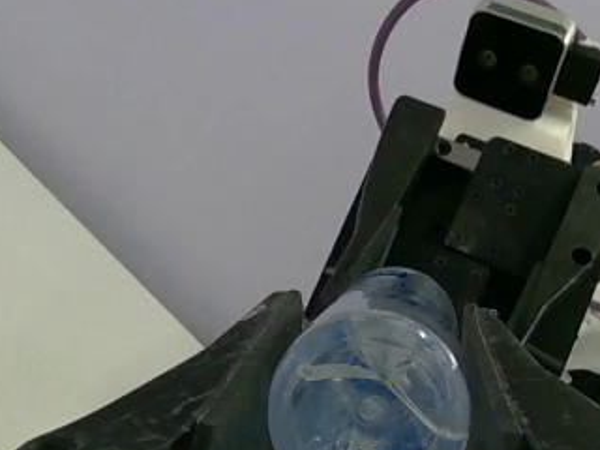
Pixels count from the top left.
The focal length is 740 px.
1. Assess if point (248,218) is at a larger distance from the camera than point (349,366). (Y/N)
Y
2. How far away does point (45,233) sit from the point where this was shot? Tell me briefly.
Roughly 72.3 centimetres.
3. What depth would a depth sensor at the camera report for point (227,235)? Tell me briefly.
Point (227,235) sits about 81.1 centimetres away.
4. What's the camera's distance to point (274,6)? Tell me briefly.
76.6 centimetres from the camera.
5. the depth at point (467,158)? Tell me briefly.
29.8 centimetres.
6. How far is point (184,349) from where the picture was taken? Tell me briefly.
Depth: 75.8 centimetres.
